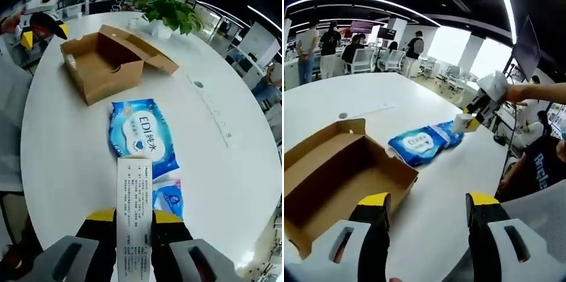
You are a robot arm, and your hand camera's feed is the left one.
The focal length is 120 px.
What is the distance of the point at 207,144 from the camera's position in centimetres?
30.5

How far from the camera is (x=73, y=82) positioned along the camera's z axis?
12.19 inches

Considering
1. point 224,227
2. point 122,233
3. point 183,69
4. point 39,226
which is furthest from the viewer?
point 183,69

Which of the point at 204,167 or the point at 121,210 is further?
the point at 204,167

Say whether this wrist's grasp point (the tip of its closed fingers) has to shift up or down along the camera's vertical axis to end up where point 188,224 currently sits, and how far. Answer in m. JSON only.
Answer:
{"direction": "down", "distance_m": 0.119}

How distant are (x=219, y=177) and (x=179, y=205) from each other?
17.5cm

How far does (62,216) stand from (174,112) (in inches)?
14.60

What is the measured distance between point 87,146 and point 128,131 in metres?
0.094

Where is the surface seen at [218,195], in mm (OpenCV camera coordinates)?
(206, 137, 258)

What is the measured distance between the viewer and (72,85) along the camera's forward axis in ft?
0.999

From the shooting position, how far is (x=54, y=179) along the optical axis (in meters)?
0.208

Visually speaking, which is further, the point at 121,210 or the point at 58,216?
the point at 58,216

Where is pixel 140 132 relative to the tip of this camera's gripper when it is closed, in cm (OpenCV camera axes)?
(-0.6, -8.2, 12.1)

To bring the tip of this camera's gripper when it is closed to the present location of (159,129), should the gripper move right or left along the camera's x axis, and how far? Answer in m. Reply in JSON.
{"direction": "right", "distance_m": 0.032}

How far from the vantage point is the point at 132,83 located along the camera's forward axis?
314 mm

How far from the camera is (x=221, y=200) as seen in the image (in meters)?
0.255

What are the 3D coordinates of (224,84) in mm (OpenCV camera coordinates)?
(412, -287, 465)

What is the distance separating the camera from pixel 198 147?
0.971ft

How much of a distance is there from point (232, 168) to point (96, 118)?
1.327 feet

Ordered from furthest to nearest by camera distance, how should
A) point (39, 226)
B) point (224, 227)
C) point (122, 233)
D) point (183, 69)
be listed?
point (183, 69) → point (224, 227) → point (39, 226) → point (122, 233)

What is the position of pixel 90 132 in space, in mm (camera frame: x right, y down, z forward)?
(-111, -20, 261)

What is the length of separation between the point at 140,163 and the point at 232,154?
364mm

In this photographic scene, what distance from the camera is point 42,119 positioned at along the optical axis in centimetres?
25.0

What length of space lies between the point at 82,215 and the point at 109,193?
0.244ft

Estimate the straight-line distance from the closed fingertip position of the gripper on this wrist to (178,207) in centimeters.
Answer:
9.3

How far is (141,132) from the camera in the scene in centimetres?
24.5

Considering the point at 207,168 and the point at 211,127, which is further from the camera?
the point at 211,127
